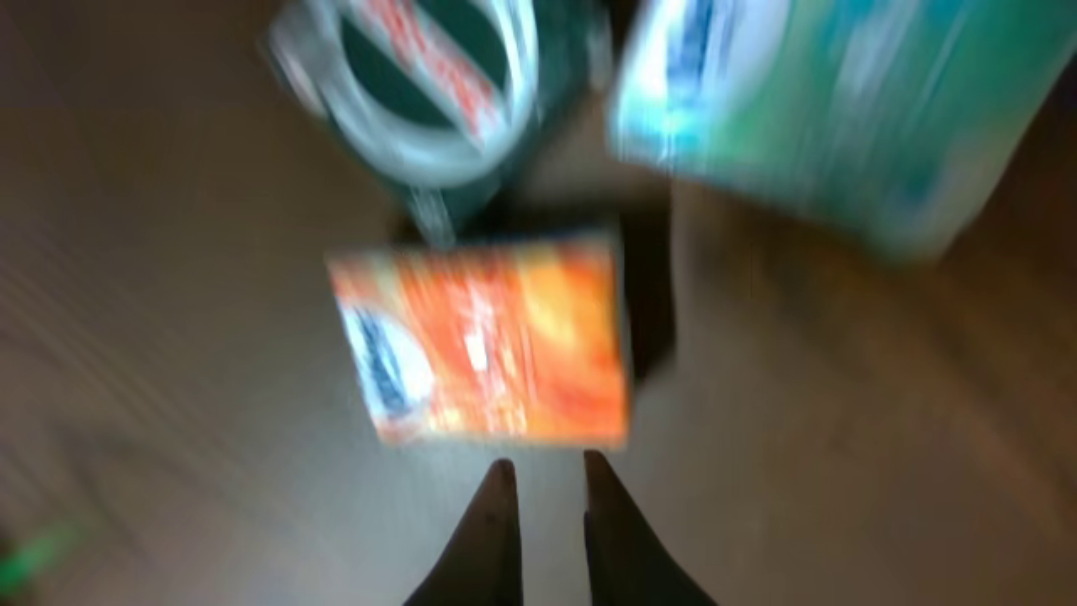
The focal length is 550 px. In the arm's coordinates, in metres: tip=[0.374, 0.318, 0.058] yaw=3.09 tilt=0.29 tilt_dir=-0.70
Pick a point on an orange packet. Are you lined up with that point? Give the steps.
Orange packet: pixel (483, 322)
Going straight down, the gripper lands at: (574, 398)
Gap right in the image ≈ -0.022 m
Gap up in the image ≈ 0.019 m
Image right, in the arm's axes = (cos(yaw), sin(yaw)) = (cos(3.09), sin(3.09)) = (-0.999, 0.052)
Image up, in the arm's axes = (-sin(yaw), cos(yaw)) = (-0.052, -0.999)
Move = gap right * image right + gap up * image up = -0.022 * (-0.999, 0.052) + 0.019 * (-0.052, -0.999) = (0.021, -0.020) m
Goal = tip + move = (0.374, 0.318) + (0.021, -0.020) = (0.395, 0.298) m
Distance to move = sqrt(0.021^2 + (-0.020)^2) = 0.029 m
Lined up (within 0.02 m)? 0.029 >= 0.02, so no
